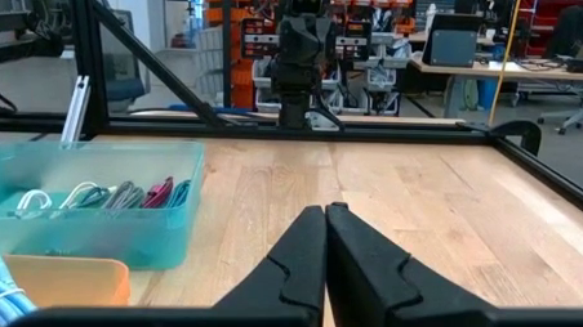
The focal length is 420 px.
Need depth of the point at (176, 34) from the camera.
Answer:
4456 mm.
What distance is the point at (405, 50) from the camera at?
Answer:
2255 mm.
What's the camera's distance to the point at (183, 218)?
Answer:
402 mm.
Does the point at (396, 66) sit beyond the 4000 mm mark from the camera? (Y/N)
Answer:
N.
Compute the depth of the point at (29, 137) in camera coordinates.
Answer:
810 mm.
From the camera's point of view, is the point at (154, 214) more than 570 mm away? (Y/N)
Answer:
N.
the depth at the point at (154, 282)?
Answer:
389 mm.
